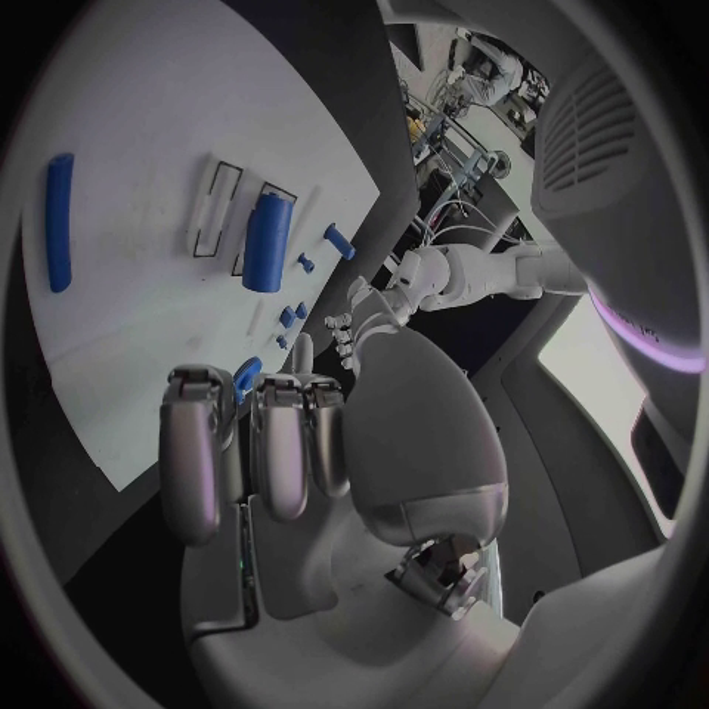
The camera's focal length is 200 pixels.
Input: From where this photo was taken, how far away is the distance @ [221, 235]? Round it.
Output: not in view
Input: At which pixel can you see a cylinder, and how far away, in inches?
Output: [268, 241], 5 inches
